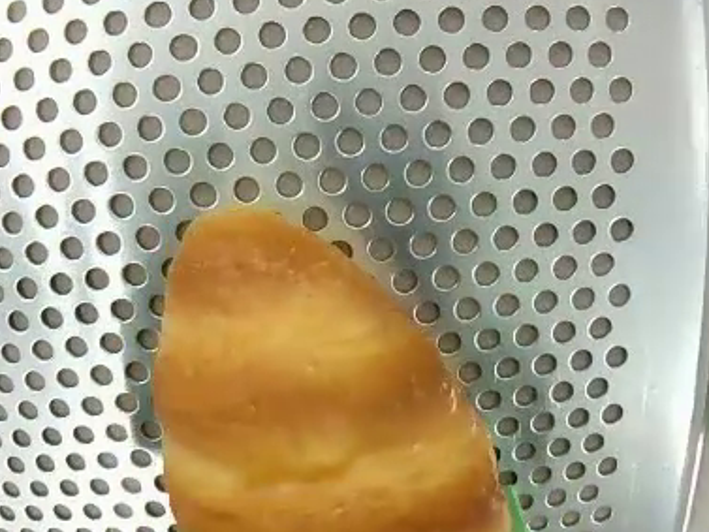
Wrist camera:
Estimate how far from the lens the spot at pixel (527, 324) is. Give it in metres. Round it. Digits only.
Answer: 0.13
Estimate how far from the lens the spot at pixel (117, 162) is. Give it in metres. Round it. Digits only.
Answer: 0.12
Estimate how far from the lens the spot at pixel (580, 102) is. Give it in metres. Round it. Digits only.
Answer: 0.12
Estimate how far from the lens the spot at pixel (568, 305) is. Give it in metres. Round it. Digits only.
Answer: 0.13
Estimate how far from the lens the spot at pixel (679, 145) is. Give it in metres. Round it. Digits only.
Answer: 0.12
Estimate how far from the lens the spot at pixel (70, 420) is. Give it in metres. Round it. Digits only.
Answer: 0.14
